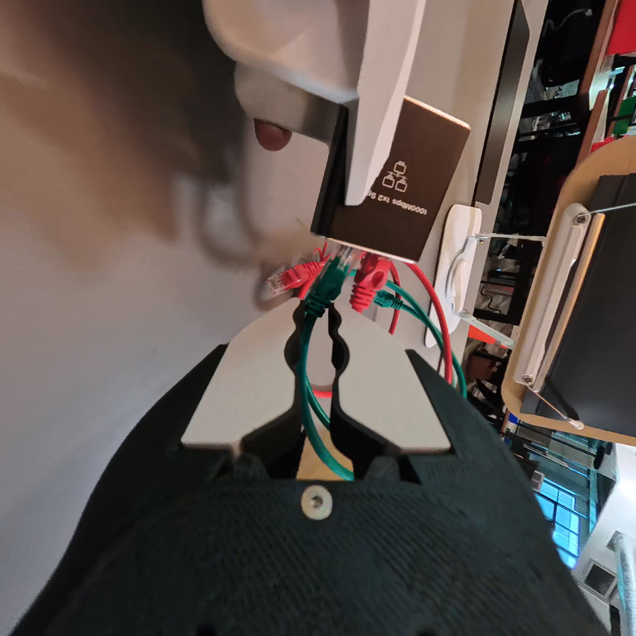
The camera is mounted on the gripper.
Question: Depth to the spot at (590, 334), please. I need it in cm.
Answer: 30.6 cm

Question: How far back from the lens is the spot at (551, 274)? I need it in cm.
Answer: 29.8 cm

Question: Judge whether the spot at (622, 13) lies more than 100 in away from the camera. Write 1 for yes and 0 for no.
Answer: 0

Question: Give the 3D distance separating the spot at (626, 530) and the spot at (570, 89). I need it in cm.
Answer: 720.8 cm

